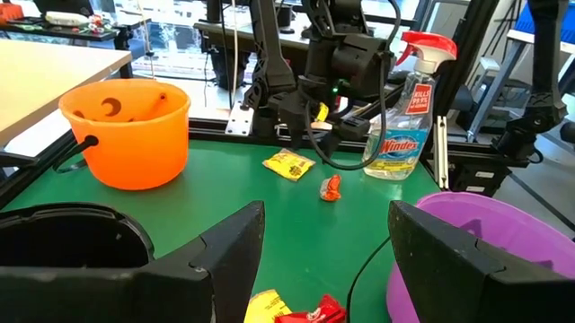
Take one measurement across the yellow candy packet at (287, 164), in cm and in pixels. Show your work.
True size ≈ 7.6 cm
Endpoints: (271, 157), (305, 172)
Size in the image = sqrt((305 - 271)^2 + (172 - 157)^2) = 37 px
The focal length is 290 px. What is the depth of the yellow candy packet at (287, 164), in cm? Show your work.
Distance from the camera = focal length * true size / size in the image = 290 * 7.6 / 37 = 59.6 cm
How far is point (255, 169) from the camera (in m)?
0.55
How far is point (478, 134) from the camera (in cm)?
269.5
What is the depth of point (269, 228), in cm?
43.3
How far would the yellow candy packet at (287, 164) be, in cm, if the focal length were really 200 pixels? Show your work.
Distance from the camera = focal length * true size / size in the image = 200 * 7.6 / 37 = 41.1 cm
